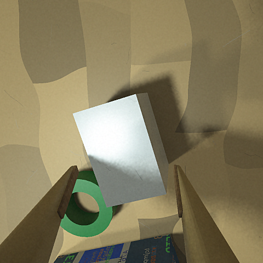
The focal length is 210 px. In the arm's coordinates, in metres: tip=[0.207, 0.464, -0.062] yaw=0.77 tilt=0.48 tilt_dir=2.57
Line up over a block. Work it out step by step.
Block: pixel (125, 149)
Where the gripper would land: (128, 164)
Offset right in the picture ≈ -0.002 m
Offset up in the picture ≈ 0.009 m
Picture right, in the arm's axes = (cos(yaw), sin(yaw)) = (cos(0.77), sin(0.77)) = (0.718, 0.696)
Picture up, in the arm's axes = (-sin(yaw), cos(yaw)) = (-0.696, 0.718)
Move = offset right × picture right + offset up × picture up = -0.002 × (0.718, 0.696) + 0.009 × (-0.696, 0.718) = (-0.008, 0.005) m
Target = tip + move = (0.207, 0.464) + (-0.008, 0.005) = (0.199, 0.469) m
Distance to move = √((-0.008)² + 0.005²) = 0.009 m
Lined up before moving (within 0.02 m)? 0.009 < 0.02, so yes
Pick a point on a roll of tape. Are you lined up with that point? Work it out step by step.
Roll of tape: pixel (83, 218)
Where the gripper would land: (128, 164)
Offset right in the picture ≈ -0.054 m
Offset up in the picture ≈ -0.072 m
Picture right, in the arm's axes = (cos(yaw), sin(yaw)) = (cos(0.77), sin(0.77)) = (0.718, 0.696)
Picture up, in the arm's axes = (-sin(yaw), cos(yaw)) = (-0.696, 0.718)
Move = offset right × picture right + offset up × picture up = -0.054 × (0.718, 0.696) + (-0.072) × (-0.696, 0.718) = (0.011, -0.089) m
Target = tip + move = (0.207, 0.464) + (0.011, -0.089) = (0.218, 0.375) m
Distance to move = √(0.011² + (-0.089)²) = 0.090 m
Lined up (within 0.02 m)? 0.090 ≥ 0.02, so no
